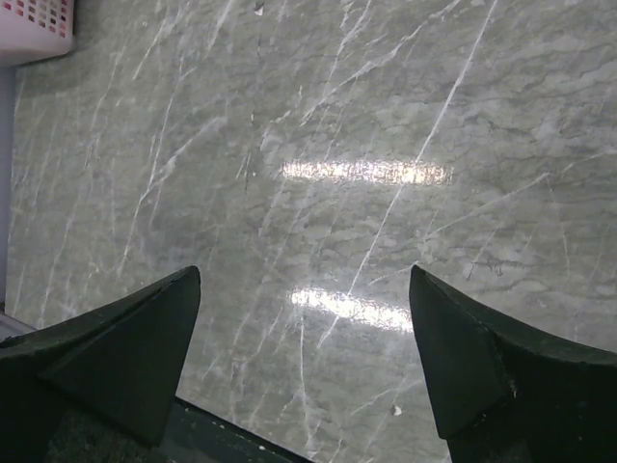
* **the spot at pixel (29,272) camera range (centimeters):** 59.7
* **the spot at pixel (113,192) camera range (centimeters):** 48.4
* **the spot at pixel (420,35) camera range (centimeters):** 29.1
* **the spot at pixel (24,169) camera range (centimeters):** 60.2
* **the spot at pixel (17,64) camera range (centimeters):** 56.8
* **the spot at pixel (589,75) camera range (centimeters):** 23.9
